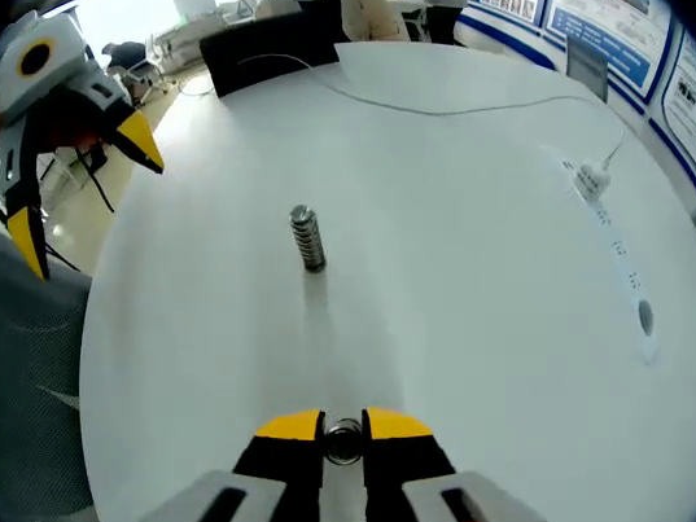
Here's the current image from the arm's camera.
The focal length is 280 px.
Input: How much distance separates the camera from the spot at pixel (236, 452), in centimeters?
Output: ~13.3 cm
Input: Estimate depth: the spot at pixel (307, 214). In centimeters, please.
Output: ~14.8 cm
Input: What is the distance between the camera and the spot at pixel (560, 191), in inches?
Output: ~9.2 in
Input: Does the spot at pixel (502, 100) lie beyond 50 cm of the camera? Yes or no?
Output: No
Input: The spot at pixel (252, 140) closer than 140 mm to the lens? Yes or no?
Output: No
